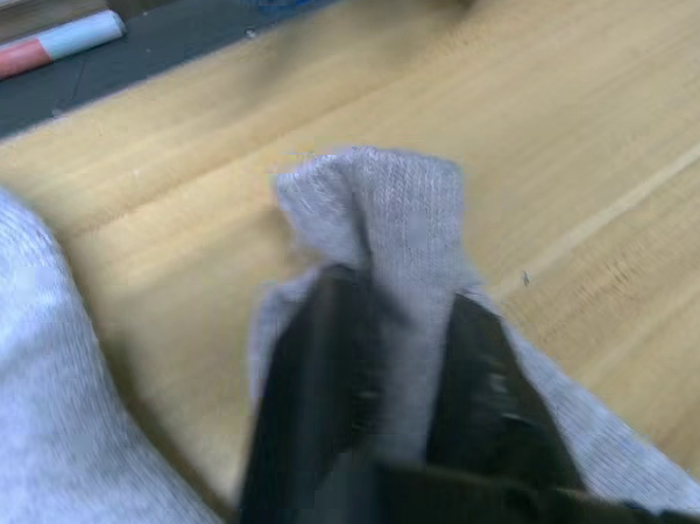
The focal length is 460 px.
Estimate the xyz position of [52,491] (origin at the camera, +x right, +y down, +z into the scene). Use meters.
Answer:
(-0.053, 0.041, 0.081)

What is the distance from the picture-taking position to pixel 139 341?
0.12 meters

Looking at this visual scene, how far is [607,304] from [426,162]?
0.07 meters

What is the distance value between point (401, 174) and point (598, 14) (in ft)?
0.51

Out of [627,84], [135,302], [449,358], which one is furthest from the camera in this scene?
[627,84]

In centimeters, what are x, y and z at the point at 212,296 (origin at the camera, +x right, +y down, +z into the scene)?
(-3.6, 0.9, 12.0)

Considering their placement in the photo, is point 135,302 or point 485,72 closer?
point 135,302

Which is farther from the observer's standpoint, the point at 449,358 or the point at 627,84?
the point at 627,84

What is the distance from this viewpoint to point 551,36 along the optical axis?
17.8 centimetres

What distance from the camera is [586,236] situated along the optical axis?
0.443ft

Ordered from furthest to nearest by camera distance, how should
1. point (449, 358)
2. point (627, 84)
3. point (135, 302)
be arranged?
point (627, 84), point (135, 302), point (449, 358)

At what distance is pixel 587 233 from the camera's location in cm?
13.6

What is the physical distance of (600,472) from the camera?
91 millimetres

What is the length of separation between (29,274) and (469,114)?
13.8cm

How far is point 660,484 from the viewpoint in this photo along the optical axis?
9.0 cm

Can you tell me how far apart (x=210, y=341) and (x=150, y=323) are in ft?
0.06

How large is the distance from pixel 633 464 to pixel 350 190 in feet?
0.27

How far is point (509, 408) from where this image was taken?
2.62 inches

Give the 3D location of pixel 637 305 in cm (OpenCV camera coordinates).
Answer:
(7.9, 1.2, 12.4)

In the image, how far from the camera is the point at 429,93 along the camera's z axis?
16.3cm

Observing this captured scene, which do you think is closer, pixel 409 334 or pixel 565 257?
pixel 409 334

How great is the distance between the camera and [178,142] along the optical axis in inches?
5.76

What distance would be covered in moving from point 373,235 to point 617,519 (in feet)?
0.20
